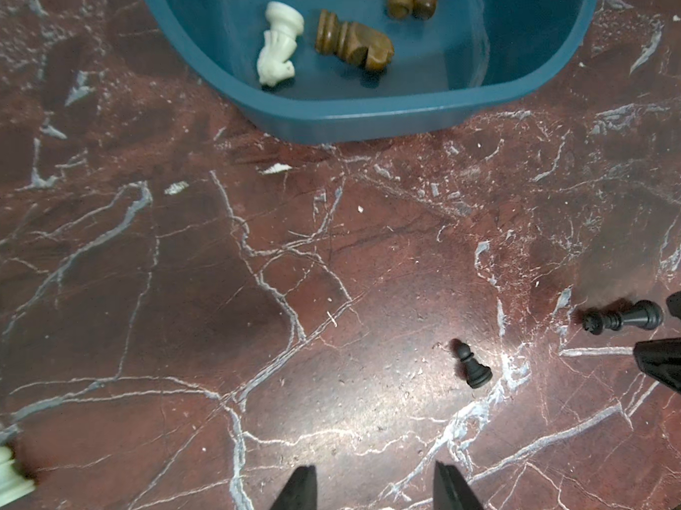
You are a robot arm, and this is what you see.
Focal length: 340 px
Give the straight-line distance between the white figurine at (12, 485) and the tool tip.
180 mm, roughly.
